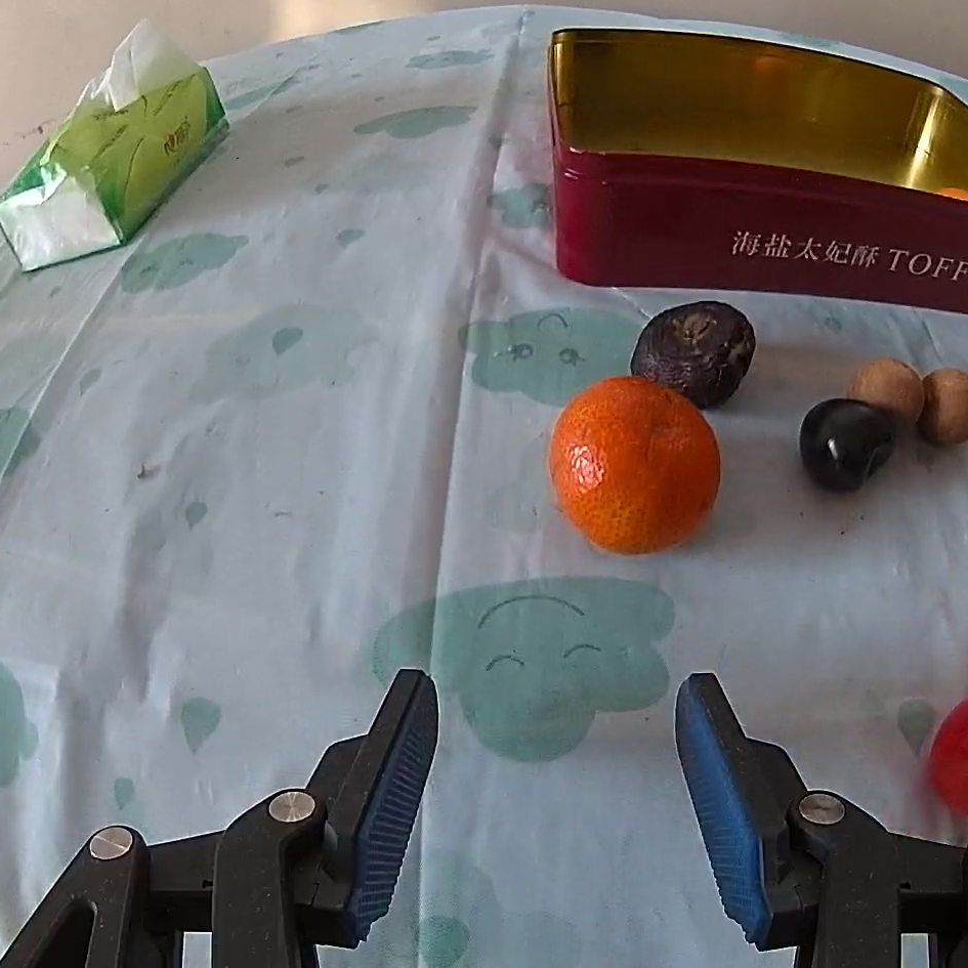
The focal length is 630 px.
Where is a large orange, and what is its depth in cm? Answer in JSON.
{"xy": [632, 450], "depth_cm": 13.1}
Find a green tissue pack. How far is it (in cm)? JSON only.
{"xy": [142, 126], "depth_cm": 23.6}
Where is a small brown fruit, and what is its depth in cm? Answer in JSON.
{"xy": [888, 384], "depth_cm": 15.9}
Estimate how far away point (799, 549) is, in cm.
15.5
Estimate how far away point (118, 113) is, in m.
0.229
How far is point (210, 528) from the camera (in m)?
0.160
